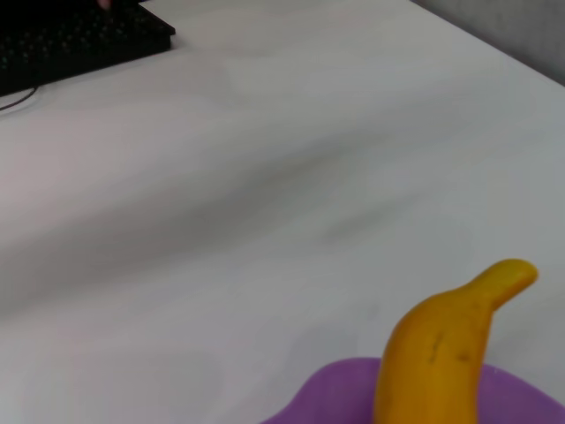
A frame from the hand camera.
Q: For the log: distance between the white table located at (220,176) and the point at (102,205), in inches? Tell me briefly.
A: Between the white table located at (220,176) and the point at (102,205), the distance is 3.5 inches.
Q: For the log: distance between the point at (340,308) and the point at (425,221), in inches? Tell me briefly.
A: Between the point at (340,308) and the point at (425,221), the distance is 4.2 inches.
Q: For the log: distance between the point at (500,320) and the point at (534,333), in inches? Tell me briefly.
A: Between the point at (500,320) and the point at (534,333), the distance is 0.8 inches.
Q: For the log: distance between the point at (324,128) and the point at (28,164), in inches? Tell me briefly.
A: Between the point at (324,128) and the point at (28,164), the distance is 9.5 inches.
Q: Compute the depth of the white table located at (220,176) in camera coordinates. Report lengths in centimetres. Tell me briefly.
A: The white table located at (220,176) is at a depth of 42.1 centimetres.
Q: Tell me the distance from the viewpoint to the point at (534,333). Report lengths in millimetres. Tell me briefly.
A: From where the picture was taken, the point at (534,333) is about 334 millimetres away.
